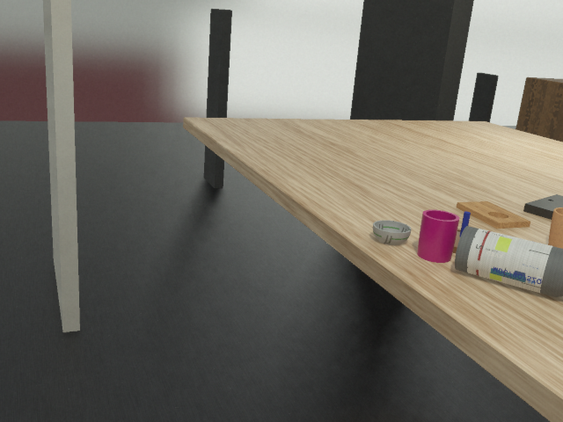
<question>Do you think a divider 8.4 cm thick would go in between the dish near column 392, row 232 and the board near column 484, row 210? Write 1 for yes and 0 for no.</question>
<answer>1</answer>
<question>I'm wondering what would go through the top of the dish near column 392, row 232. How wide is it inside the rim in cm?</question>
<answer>About 4.7 cm.</answer>
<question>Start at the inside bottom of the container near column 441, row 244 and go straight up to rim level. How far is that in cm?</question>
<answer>About 4.8 cm.</answer>
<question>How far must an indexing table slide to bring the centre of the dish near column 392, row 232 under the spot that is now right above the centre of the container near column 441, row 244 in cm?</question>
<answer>About 6.7 cm.</answer>
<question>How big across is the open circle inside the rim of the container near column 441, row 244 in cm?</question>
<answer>About 3.8 cm.</answer>
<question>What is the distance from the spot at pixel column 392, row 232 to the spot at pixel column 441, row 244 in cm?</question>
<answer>About 6.8 cm.</answer>
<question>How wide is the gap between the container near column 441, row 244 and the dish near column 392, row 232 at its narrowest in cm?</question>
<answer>About 1.9 cm.</answer>
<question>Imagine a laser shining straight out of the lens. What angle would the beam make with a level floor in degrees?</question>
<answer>About 18°.</answer>
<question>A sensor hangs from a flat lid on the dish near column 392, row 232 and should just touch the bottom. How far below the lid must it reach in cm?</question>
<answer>About 1.9 cm.</answer>
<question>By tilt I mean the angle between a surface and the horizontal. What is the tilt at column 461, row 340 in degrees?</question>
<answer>About 90°.</answer>
